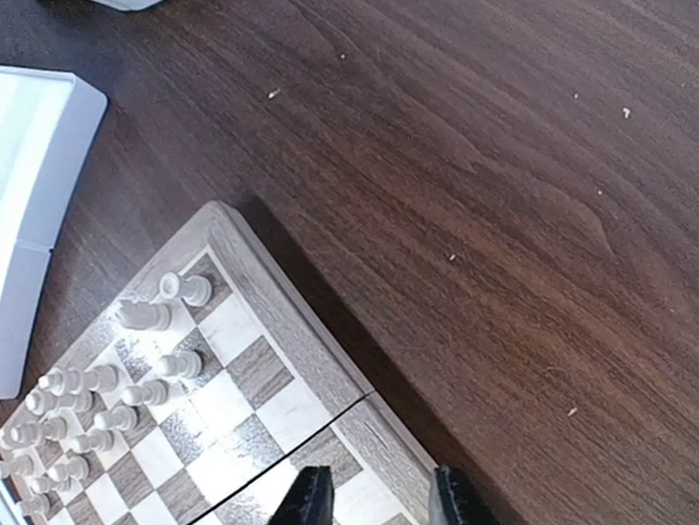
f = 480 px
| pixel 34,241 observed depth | 12.4 inches |
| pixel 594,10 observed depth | 10.0 inches |
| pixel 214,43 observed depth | 12.8 inches |
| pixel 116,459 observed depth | 10.6 inches |
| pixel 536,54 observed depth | 10.2 inches |
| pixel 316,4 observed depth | 12.1 inches |
